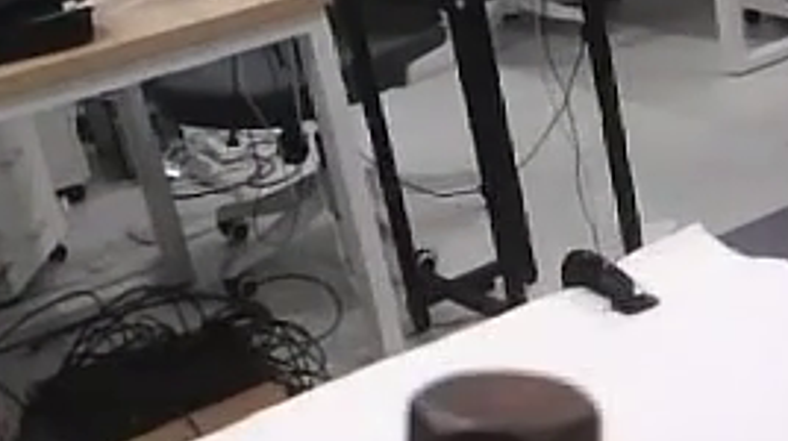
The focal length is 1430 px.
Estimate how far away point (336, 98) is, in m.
1.879
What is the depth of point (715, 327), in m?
0.741
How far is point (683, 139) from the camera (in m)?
3.187
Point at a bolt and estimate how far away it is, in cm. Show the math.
Location: (489, 433)
Endpoints: (410, 439), (598, 439)
Span in pixels = 598 - 410 = 188 px
Real span ≈ 1.5 cm
Depth = focal length · real span / span in pixels = 1430 · 1.5 / 188 = 11.4 cm
